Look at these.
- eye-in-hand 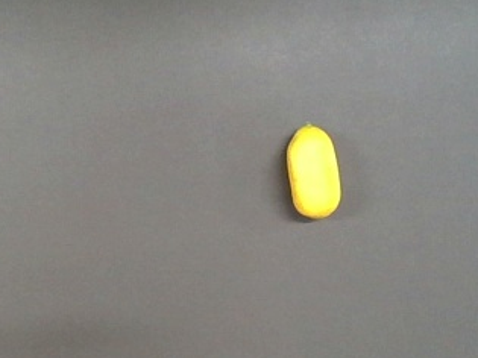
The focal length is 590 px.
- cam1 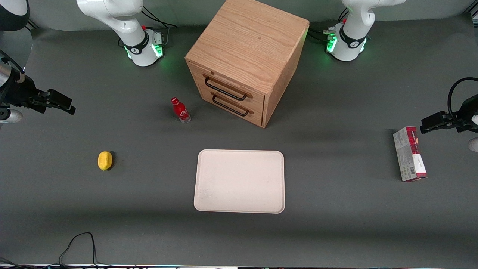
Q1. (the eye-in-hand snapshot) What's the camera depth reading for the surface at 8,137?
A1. 570 mm.

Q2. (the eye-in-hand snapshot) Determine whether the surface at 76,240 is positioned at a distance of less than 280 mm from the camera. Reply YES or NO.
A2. NO.

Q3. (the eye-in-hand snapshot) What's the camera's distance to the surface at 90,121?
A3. 576 mm.

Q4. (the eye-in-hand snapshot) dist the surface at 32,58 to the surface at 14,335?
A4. 286 mm.

